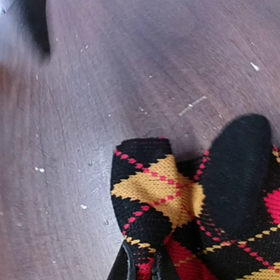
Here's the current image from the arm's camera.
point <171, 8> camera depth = 14.6 centimetres
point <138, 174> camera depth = 8.7 centimetres
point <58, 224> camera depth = 12.9 centimetres
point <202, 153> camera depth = 10.5 centimetres
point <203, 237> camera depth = 8.2 centimetres
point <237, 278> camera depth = 7.2 centimetres
